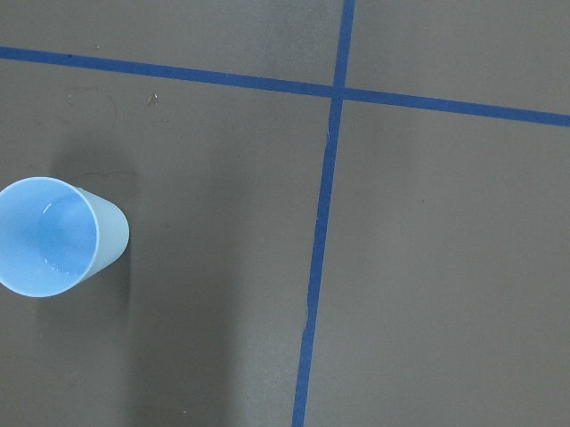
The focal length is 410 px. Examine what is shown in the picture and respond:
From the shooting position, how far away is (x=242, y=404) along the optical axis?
345 mm

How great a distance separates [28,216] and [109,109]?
10.9 cm

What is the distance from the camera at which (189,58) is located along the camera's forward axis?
347 millimetres

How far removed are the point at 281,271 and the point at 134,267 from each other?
12.3 centimetres

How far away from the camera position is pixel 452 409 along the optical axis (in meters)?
0.348

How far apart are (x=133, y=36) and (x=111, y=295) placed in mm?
220

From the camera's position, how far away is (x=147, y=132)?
346 mm

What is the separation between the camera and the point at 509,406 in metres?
0.349

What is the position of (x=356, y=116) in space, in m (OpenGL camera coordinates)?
(0.061, 0.081, -0.348)

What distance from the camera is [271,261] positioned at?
0.346 metres

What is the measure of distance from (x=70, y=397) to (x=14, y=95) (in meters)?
0.258

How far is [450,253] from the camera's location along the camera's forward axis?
1.145 ft

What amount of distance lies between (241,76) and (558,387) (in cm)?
37.9

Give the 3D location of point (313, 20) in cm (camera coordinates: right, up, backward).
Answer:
(2.4, 16.3, -34.9)

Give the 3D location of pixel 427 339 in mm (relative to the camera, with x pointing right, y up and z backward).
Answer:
(121, -108, -348)

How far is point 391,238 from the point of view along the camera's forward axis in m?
0.348

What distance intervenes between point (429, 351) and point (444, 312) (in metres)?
0.036

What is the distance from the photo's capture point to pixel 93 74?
34.6cm
